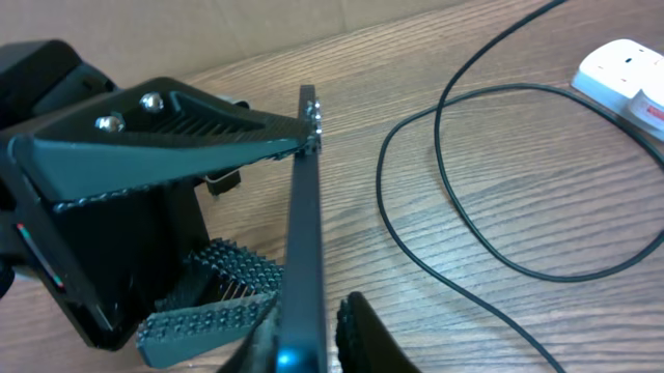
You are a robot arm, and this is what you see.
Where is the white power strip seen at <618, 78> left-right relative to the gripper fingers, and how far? Right: 26.1 centimetres.
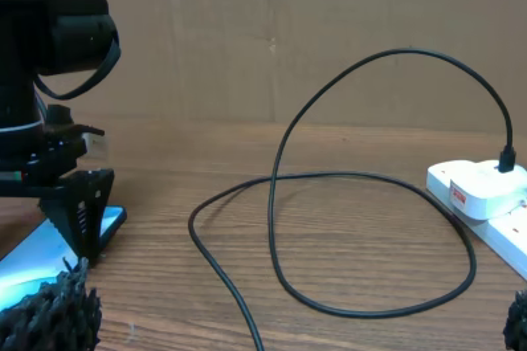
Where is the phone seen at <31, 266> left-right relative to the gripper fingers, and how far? Left: 24.1 centimetres.
